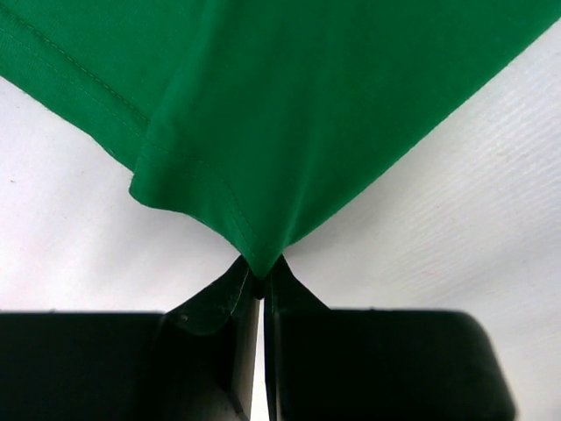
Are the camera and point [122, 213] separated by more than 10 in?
No.
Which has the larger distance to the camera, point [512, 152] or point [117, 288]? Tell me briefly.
Farther: point [117, 288]
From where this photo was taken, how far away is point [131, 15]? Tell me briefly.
Depth: 4.0 in.
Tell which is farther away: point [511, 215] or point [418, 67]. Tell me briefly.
My answer is point [511, 215].
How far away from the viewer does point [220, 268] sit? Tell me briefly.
Close to 6.3 in.
